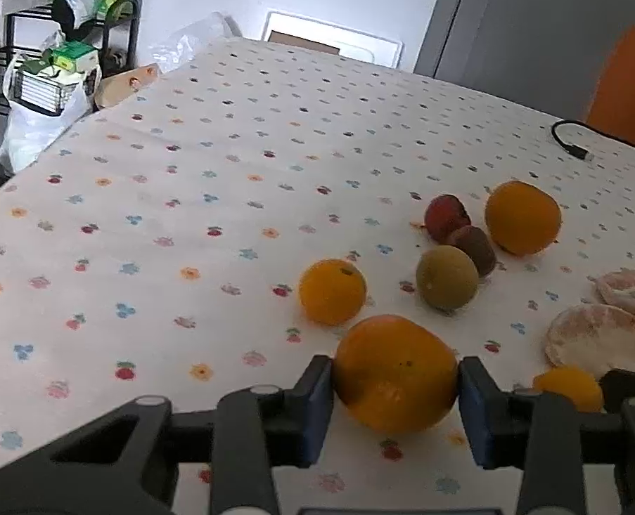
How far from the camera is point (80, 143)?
26.7cm

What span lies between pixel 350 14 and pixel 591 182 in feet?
4.589

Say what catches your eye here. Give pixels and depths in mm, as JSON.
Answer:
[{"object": "round orange fruit", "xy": [396, 381], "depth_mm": 136}, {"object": "floral-clothed bench", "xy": [180, 211], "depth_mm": 239}]

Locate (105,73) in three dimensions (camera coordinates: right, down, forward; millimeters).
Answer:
(-740, -608, 1605)

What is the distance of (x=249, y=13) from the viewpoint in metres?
1.614

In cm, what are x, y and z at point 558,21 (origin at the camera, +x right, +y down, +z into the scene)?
(76.5, -78.1, 146.1)

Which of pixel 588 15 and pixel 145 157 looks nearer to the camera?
pixel 145 157

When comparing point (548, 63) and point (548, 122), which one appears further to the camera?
point (548, 63)

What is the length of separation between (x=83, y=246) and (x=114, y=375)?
2.72 inches

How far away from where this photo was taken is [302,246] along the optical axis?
23.7 centimetres

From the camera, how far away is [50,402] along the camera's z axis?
0.470 feet

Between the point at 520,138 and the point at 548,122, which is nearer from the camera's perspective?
the point at 520,138

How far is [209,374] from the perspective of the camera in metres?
0.168

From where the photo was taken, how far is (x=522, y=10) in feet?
4.814

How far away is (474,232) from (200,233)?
124 mm

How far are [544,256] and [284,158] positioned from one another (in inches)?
6.33

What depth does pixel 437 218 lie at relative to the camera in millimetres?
258

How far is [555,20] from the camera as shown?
4.798 ft
